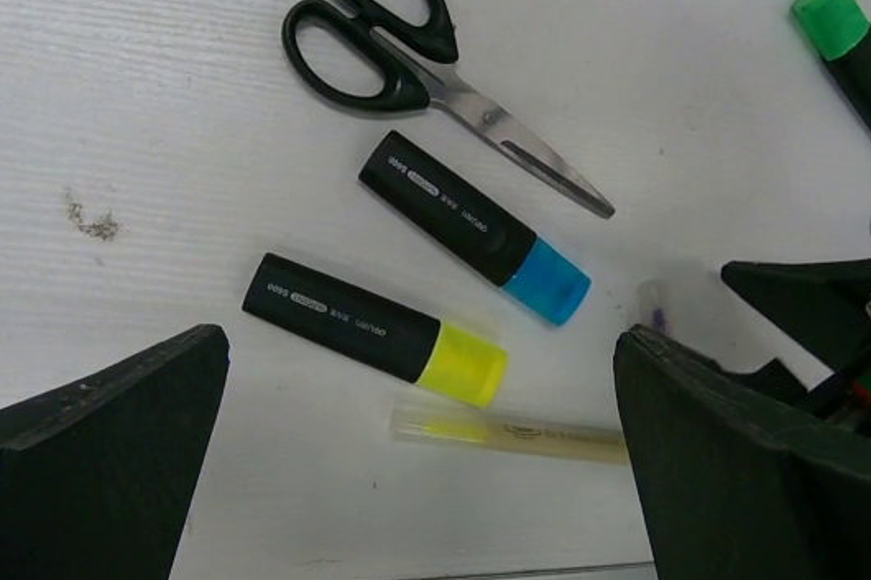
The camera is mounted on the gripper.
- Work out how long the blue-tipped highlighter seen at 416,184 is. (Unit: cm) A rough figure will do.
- 10 centimetres.
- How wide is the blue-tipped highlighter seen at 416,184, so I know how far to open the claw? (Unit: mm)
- 25 millimetres.
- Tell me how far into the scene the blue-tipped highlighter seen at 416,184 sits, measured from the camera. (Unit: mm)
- 248 millimetres.
